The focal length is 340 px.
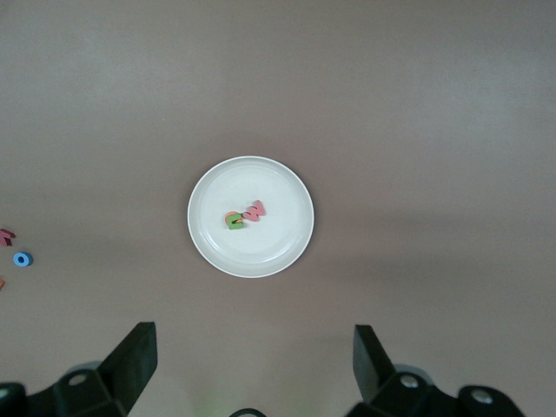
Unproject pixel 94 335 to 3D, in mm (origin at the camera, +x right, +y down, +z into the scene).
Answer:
(-336, 227, 602)

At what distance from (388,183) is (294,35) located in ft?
0.879

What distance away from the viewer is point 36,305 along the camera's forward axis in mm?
587

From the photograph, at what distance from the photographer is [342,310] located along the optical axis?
0.590m

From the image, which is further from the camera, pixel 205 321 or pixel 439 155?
pixel 205 321

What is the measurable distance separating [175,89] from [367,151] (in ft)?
1.012

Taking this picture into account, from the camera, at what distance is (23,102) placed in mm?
508

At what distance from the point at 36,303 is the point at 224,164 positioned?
1.387ft

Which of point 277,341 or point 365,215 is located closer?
point 365,215

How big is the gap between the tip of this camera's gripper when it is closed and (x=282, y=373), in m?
0.518

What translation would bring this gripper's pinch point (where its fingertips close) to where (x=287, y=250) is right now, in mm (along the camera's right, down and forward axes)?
(24, 7, 390)

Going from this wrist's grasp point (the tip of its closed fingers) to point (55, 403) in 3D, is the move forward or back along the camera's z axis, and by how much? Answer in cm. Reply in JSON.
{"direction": "back", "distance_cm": 6.7}

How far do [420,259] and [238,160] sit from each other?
1.136 feet

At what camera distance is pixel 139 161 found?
0.530 metres

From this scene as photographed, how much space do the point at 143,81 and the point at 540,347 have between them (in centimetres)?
81.8

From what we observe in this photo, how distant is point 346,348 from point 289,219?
10.47 inches

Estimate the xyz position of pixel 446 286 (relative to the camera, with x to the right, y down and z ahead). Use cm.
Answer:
(28.9, 13.3, 58.0)

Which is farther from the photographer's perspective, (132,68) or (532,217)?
(532,217)

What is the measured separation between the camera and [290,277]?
1.891 feet

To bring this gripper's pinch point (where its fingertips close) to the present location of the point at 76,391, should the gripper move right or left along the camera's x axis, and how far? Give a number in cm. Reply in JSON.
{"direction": "left", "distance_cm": 5.1}

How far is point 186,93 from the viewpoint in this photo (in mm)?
507

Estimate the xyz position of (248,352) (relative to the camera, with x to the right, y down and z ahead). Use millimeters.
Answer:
(-59, 259, 610)

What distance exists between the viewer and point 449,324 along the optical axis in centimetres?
59.6

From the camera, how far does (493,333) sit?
1.965ft

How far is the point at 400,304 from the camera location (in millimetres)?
587
